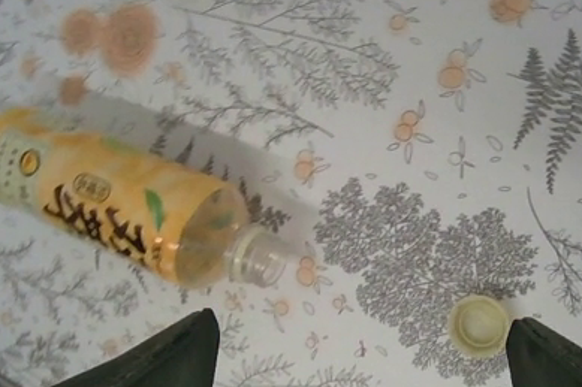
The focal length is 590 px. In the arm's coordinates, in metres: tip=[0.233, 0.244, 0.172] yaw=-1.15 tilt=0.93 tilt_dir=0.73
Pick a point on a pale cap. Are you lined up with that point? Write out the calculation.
Pale cap: pixel (481, 323)
Spot straight below the gripper: (484, 289)
Error right in the picture ≈ -0.001 m
Error up in the picture ≈ -0.017 m
Picture right, in the arm's axes = (cos(yaw), sin(yaw)) = (cos(-1.15), sin(-1.15)) = (0.408, -0.913)
Picture up, in the arm's axes = (-sin(yaw), cos(yaw)) = (0.913, 0.408)
Move = error right × picture right + error up × picture up = -0.001 × (0.408, -0.913) + (-0.017) × (0.913, 0.408) = (-0.016, -0.006) m
New position = tip + move = (0.233, 0.244) + (-0.016, -0.006) = (0.217, 0.238) m
Length of the move = √((-0.016)² + (-0.006)²) = 0.017 m
Lined up (within 0.02 m)? 0.017 < 0.02, so yes
